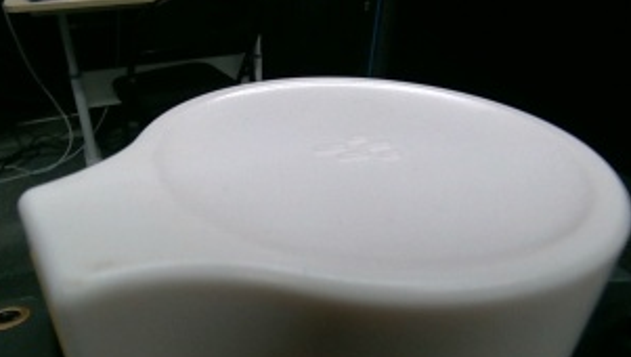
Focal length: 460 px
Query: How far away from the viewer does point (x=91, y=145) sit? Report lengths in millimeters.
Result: 2110 millimeters.
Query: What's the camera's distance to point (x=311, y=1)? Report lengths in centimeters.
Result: 240.2 centimeters.
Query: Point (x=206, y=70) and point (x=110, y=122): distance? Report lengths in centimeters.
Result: 68.4 centimeters.
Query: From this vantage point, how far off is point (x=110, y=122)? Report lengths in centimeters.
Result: 226.8 centimeters.
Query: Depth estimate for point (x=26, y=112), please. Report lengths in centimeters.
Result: 219.0 centimeters.
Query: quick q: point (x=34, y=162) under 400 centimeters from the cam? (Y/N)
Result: Y.
